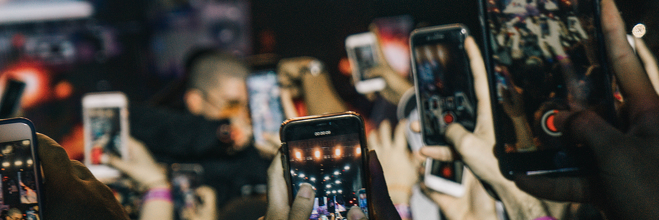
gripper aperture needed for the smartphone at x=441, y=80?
Just about 2.6 in.
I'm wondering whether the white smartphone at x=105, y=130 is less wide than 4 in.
yes
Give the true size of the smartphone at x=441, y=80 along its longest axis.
Around 5.4 in long.
